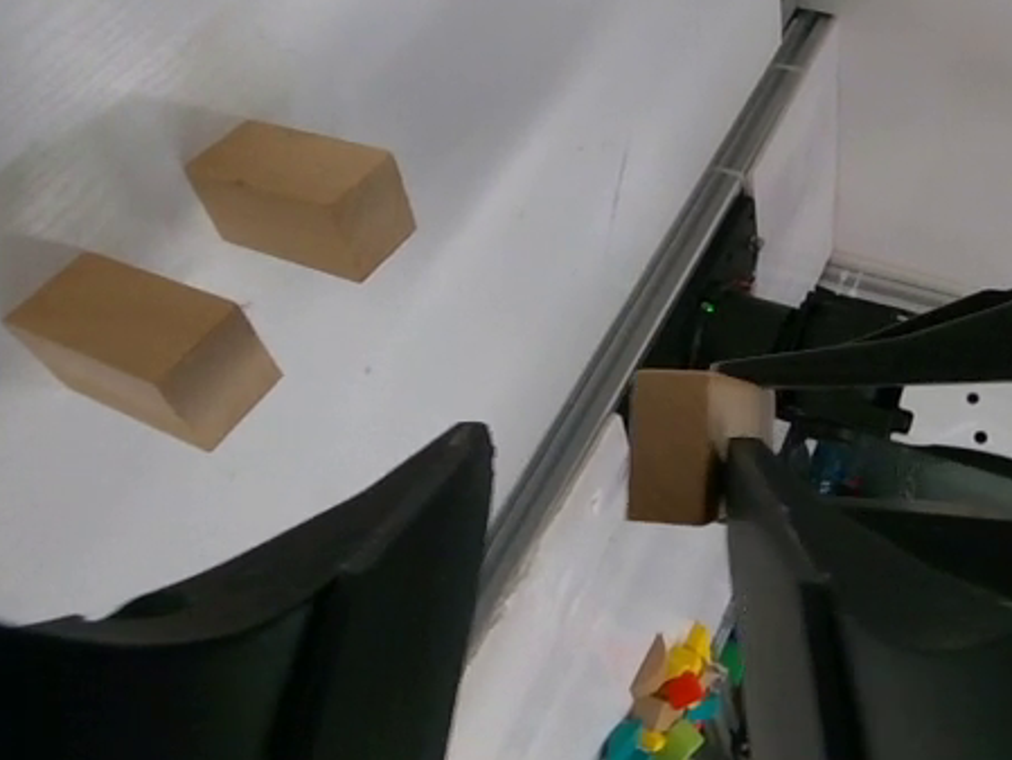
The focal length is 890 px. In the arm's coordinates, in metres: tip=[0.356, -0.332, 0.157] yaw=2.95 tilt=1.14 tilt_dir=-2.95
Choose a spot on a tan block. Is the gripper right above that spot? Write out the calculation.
Tan block: pixel (686, 413)
Spot straight below the gripper: (200, 320)
Offset right in the image ≈ 0.003 m
Offset up in the image ≈ 0.009 m (measured parallel to the ground, though from here the point appears below the landing spot)
Image right, in the arm's axes = (cos(yaw), sin(yaw)) = (cos(2.95), sin(2.95)) = (-0.982, 0.190)
Image up, in the arm's axes = (-sin(yaw), cos(yaw)) = (-0.190, -0.982)
Move = offset right × image right + offset up × image up = 0.003 × (-0.982, 0.190) + 0.009 × (-0.190, -0.982) = (-0.005, -0.008) m
New position = tip + move = (0.356, -0.332) + (-0.005, -0.008) = (0.351, -0.340) m
Length of the move = √((-0.005)² + (-0.008)²) = 0.009 m
Lined up (within 0.02 m)? 0.009 < 0.02, so yes
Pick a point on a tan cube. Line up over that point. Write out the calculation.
Tan cube: pixel (294, 195)
Spot straight below the gripper: (200, 320)
Offset right in the image ≈ 0.036 m
Offset up in the image ≈ 0.015 m
Image right, in the arm's axes = (cos(yaw), sin(yaw)) = (cos(2.95), sin(2.95)) = (-0.982, 0.190)
Image up, in the arm's axes = (-sin(yaw), cos(yaw)) = (-0.190, -0.982)
Move = offset right × image right + offset up × image up = 0.036 × (-0.982, 0.190) + 0.015 × (-0.190, -0.982) = (-0.038, -0.008) m
New position = tip + move = (0.356, -0.332) + (-0.038, -0.008) = (0.318, -0.340) m
Length of the move = √((-0.038)² + (-0.008)²) = 0.039 m
Lined up before moving (within 0.02 m)? 0.039 ≥ 0.02, so no
